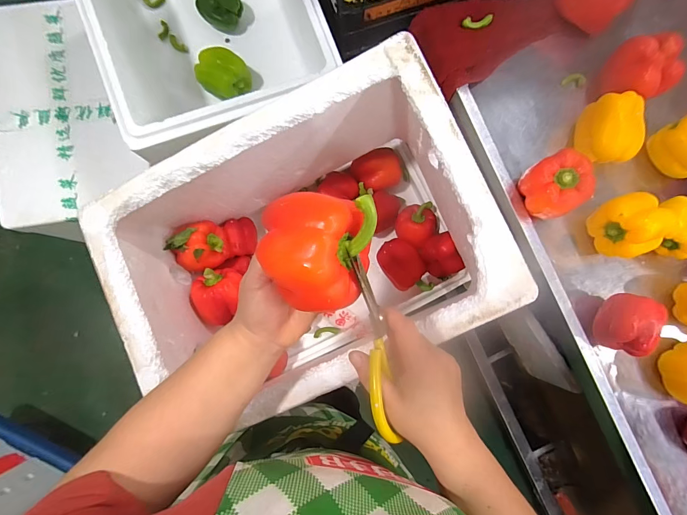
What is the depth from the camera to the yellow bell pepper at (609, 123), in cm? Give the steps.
Opposite edges: (573, 129), (646, 129)
Actual span parallel to the image plane ≈ 11.3 cm
Apparent span = 646 − 573 = 73 px
Focal length ≈ 330 px
Depth = focal length × actual span ÷ apparent span = 330 × 11.3 ÷ 73 = 51.1 cm
